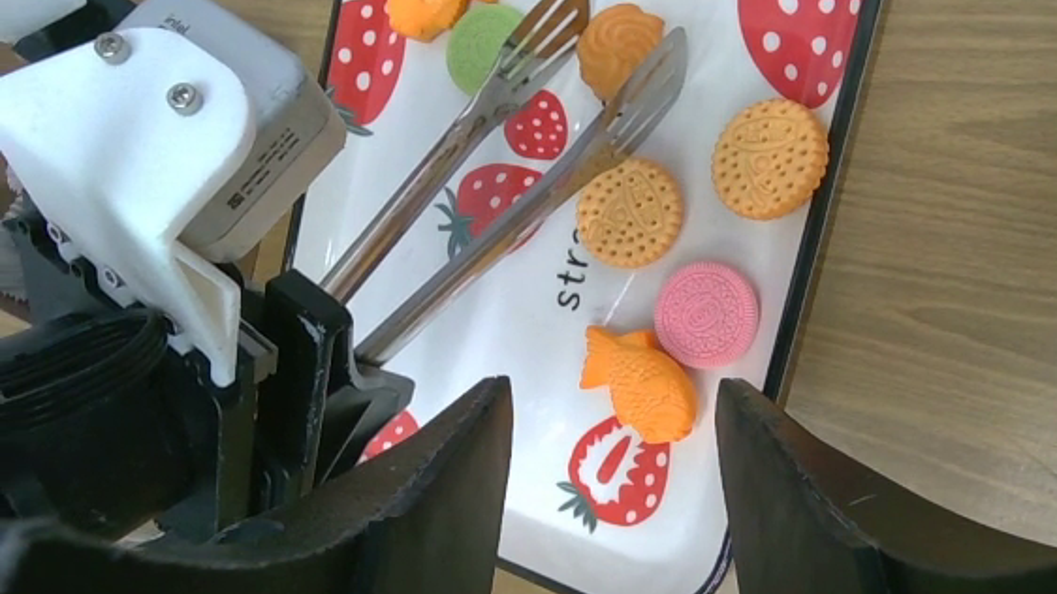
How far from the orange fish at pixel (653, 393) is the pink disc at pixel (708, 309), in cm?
approximately 4.1 cm

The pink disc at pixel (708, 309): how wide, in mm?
approximately 44 mm

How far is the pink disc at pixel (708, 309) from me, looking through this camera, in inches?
approximately 11.9 in

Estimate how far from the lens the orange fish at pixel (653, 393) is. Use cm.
approximately 30.1 cm

